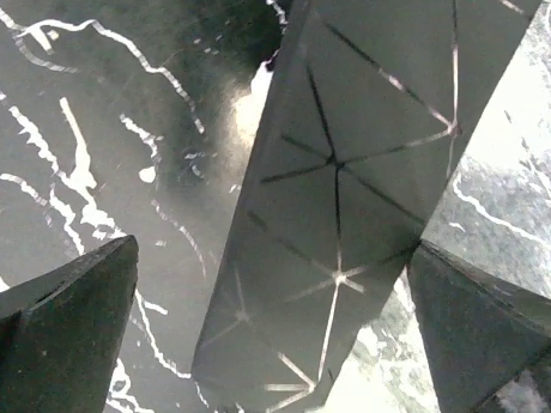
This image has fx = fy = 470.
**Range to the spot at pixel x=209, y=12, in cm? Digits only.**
14.2

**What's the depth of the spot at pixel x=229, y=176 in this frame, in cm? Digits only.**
16.8

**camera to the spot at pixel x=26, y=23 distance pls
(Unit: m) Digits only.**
0.150

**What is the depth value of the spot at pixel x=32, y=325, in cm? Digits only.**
8.6

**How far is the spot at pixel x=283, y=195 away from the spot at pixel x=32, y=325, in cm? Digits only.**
6.7

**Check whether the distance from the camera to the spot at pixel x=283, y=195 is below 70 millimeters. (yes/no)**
No.

